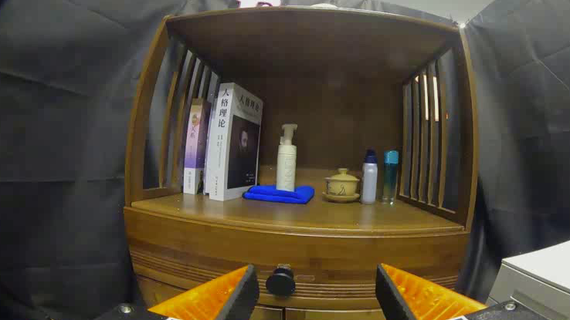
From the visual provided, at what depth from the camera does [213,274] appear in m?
0.324

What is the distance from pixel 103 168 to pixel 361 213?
90.7cm

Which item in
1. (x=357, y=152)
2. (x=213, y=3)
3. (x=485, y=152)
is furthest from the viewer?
(x=213, y=3)

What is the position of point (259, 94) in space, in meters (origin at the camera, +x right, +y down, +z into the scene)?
(-0.077, -0.214, 0.701)

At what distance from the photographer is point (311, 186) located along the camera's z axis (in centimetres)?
67.3

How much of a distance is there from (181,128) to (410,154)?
0.550m

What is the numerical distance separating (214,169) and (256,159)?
155mm

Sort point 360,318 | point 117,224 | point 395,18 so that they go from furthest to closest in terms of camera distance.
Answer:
point 117,224
point 395,18
point 360,318

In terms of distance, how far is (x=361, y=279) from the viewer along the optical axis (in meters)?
0.301

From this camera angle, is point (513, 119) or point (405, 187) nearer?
point (405, 187)

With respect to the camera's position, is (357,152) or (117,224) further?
(117,224)

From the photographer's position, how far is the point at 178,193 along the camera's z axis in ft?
1.672

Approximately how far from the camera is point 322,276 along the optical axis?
12.09 inches

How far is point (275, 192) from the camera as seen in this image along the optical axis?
1.743 ft

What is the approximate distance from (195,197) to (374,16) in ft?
1.665

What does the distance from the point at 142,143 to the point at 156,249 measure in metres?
0.197

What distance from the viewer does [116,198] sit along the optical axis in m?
0.809

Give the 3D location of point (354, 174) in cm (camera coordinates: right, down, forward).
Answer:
(18.8, 4.6, 66.5)

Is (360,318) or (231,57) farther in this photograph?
(231,57)

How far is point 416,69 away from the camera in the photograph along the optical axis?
1.651ft

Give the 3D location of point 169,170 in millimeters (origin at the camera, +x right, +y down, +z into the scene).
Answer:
(-242, 25, 489)

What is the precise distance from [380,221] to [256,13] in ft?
1.453

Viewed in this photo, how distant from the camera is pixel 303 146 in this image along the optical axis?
0.684 metres
